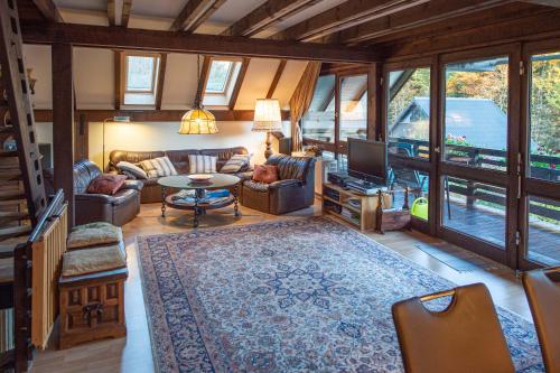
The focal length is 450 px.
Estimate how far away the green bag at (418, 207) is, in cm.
597.7
